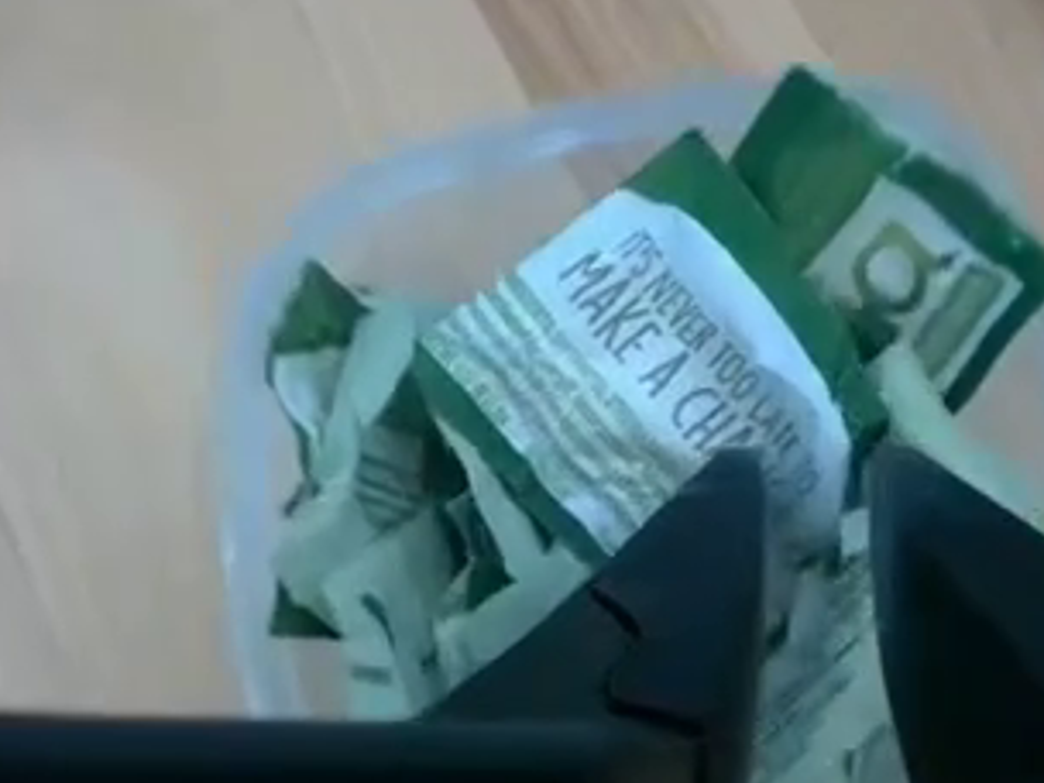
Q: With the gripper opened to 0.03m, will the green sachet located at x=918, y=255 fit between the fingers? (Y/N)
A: Y
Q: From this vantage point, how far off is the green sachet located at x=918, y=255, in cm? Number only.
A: 11.0
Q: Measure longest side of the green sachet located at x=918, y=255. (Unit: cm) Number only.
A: 3.3
